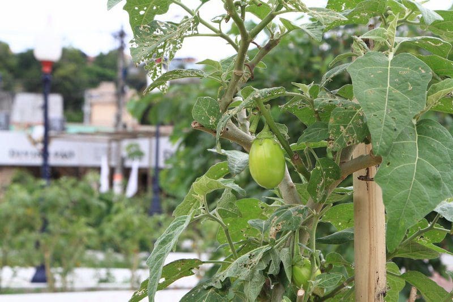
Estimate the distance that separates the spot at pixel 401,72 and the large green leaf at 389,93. They're about 29 mm apart.
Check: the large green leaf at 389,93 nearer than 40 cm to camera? No.
